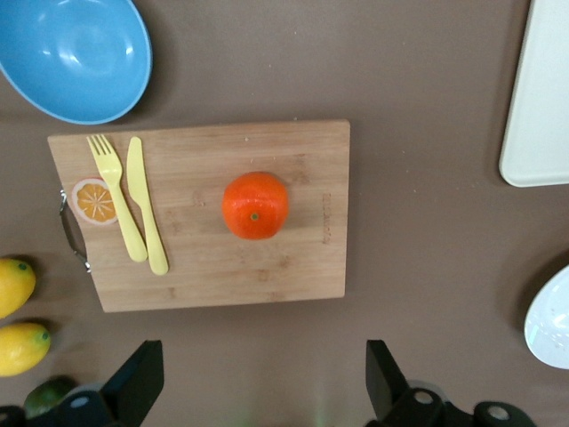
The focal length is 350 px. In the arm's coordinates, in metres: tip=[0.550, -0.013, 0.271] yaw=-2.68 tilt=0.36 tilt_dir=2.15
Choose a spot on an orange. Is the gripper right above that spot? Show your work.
Orange: pixel (255, 199)
Going straight down, the gripper lands at: (267, 187)
Error right in the picture ~ -0.012 m
Error up in the picture ~ -0.009 m
Picture right, in the arm's axes = (cos(yaw), sin(yaw)) = (cos(-2.68), sin(-2.68)) = (-0.895, -0.445)
Picture up, in the arm's axes = (-sin(yaw), cos(yaw)) = (0.445, -0.895)
Move = error right * picture right + error up * picture up = -0.012 * (-0.895, -0.445) + (-0.009) * (0.445, -0.895) = (0.007, 0.013) m
Goal = tip + move = (0.550, -0.013) + (0.007, 0.013) = (0.557, 0.000) m
Length of the move = sqrt(0.007**2 + 0.013**2) = 0.015 m
Lined up (within 0.02 m)? 0.015 < 0.02, so yes
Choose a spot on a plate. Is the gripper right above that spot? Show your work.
Plate: pixel (76, 57)
Going straight down, the gripper lands at: (267, 187)
Error right in the picture ~ -0.185 m
Error up in the picture ~ 0.127 m
Picture right, in the arm's axes = (cos(yaw), sin(yaw)) = (cos(-2.68), sin(-2.68)) = (-0.895, -0.445)
Picture up, in the arm's axes = (-sin(yaw), cos(yaw)) = (0.445, -0.895)
Move = error right * picture right + error up * picture up = -0.185 * (-0.895, -0.445) + 0.127 * (0.445, -0.895) = (0.222, -0.031) m
Goal = tip + move = (0.550, -0.013) + (0.222, -0.031) = (0.772, -0.044) m
Length of the move = sqrt(0.222**2 + (-0.031)**2) = 0.224 m
Lined up (within 0.02 m)? 0.224 >= 0.02, so no
